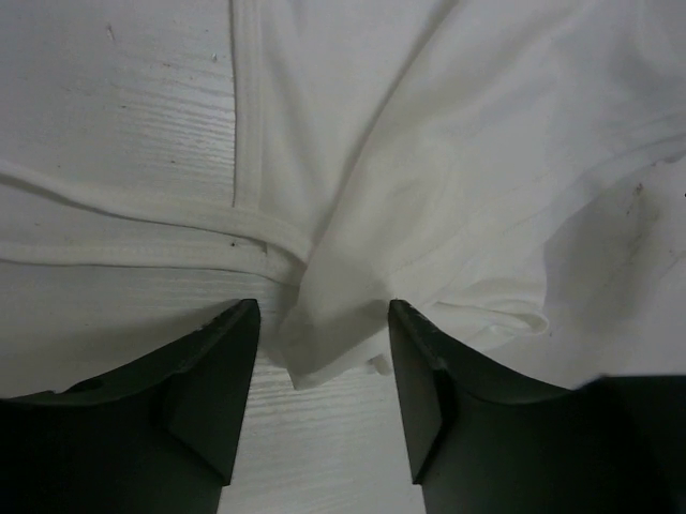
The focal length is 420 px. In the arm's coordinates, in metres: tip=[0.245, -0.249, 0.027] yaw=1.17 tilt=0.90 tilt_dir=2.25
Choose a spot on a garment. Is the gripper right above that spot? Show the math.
Garment: pixel (420, 139)
Spot straight below the gripper: (309, 304)
Gap right in the picture ≈ 0.049 m
Gap up in the picture ≈ 0.063 m
Picture right, in the arm's axes = (cos(yaw), sin(yaw)) = (cos(1.17), sin(1.17)) = (0.390, 0.921)
Picture up, in the arm's axes = (-sin(yaw), cos(yaw)) = (-0.921, 0.390)
Move = gap right × picture right + gap up × picture up = 0.049 × (0.390, 0.921) + 0.063 × (-0.921, 0.390) = (-0.039, 0.070) m
Goal = tip + move = (0.245, -0.249) + (-0.039, 0.070) = (0.206, -0.179) m
Distance to move = √((-0.039)² + 0.070²) = 0.080 m
Lined up (within 0.02 m)? 0.080 ≥ 0.02, so no
